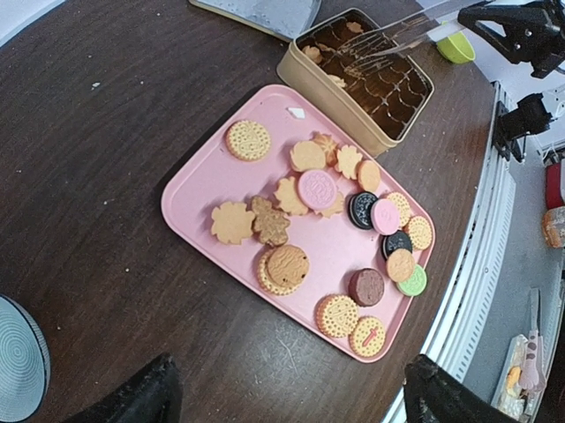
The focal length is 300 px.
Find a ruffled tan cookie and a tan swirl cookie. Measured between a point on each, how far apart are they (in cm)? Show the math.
Ruffled tan cookie: pixel (291, 203), depth: about 30.4 cm
Tan swirl cookie: pixel (232, 218), depth: about 28.0 cm
Offset across the image: about 5.9 cm
Depth offset = 30.4 - 28.0 = 2.4 cm
Total distance = sqrt(offset across the image^2 + depth offset^2) = sqrt(5.9^2 + 2.4^2) = 6.4 cm
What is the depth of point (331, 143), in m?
0.345
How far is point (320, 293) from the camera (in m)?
0.313
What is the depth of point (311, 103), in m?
0.360
